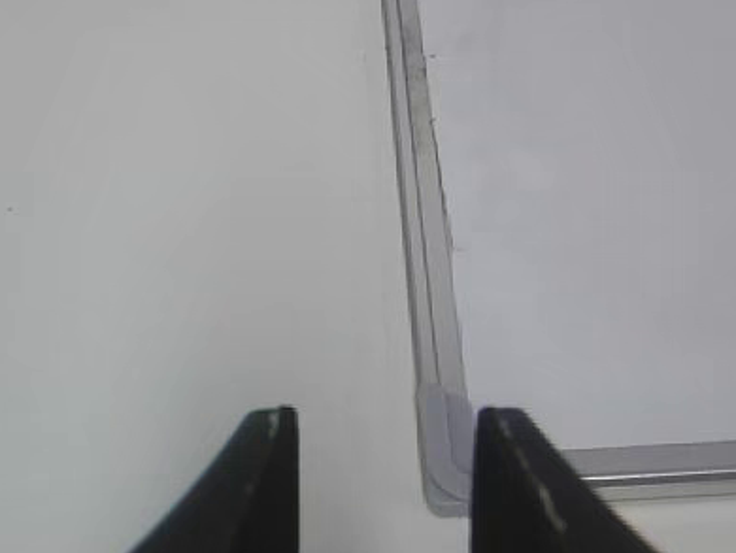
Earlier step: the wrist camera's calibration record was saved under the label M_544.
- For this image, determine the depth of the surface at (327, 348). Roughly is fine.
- 0.39m
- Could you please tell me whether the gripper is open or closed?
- It is open
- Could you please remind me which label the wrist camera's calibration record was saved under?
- M_544
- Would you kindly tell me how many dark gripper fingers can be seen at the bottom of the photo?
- Two fingers
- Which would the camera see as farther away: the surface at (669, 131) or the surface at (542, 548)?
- the surface at (669, 131)
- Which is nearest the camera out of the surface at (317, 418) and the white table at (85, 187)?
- the surface at (317, 418)
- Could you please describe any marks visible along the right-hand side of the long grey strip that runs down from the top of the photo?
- There are a few small dark specks and scuffs along that edge.
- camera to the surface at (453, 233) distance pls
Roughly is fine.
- 0.42m
